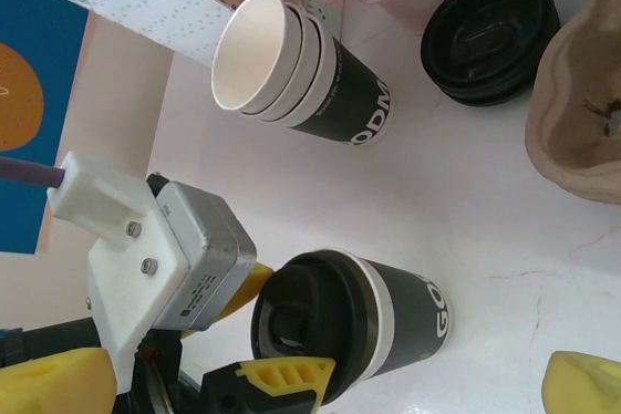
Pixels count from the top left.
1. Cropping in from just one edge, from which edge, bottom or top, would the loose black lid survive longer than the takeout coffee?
bottom
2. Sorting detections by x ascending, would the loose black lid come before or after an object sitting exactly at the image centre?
after
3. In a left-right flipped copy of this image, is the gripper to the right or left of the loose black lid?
right
